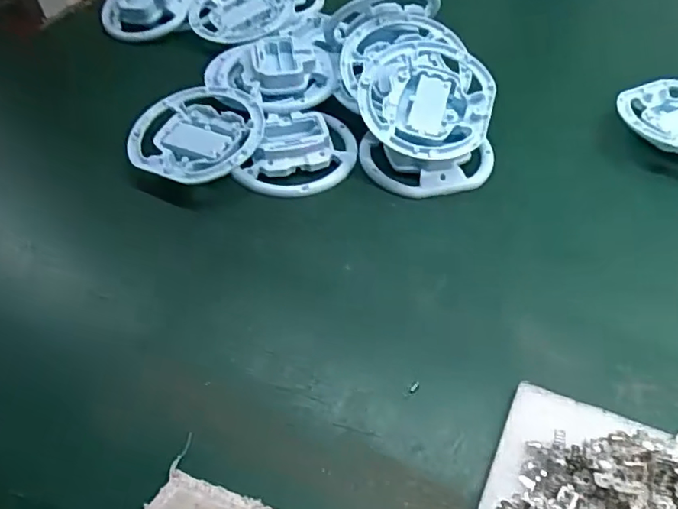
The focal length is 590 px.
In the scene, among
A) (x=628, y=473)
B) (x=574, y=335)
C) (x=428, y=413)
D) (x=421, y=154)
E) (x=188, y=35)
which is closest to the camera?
(x=628, y=473)

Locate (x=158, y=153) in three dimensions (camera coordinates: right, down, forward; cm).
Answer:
(-14.2, -7.9, 46.2)

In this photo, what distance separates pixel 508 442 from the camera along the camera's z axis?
0.309 m

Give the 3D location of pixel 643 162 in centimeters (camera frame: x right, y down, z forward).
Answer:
(24.8, -7.5, 47.9)

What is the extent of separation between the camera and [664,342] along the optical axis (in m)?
0.358

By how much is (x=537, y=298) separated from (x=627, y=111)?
7.97 inches

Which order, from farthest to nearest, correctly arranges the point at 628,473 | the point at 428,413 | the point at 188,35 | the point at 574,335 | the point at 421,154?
the point at 188,35 > the point at 421,154 > the point at 574,335 > the point at 428,413 > the point at 628,473

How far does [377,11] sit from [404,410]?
341 millimetres

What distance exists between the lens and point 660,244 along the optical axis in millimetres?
419

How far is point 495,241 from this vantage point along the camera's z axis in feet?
1.376

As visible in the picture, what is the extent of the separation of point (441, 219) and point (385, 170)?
6.4 centimetres

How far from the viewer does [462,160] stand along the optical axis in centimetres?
46.4

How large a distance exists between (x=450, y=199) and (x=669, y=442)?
0.707 feet

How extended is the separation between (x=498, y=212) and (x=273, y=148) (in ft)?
0.587

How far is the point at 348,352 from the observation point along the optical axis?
36.1 cm

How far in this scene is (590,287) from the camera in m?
0.393

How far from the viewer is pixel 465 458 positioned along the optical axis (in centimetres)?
31.0

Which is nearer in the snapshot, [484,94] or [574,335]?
[574,335]

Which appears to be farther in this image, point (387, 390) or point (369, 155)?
point (369, 155)

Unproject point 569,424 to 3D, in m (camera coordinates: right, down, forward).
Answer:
(0.123, 0.091, 0.313)

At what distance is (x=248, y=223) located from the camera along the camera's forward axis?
0.440 metres

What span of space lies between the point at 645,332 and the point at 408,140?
0.207 metres
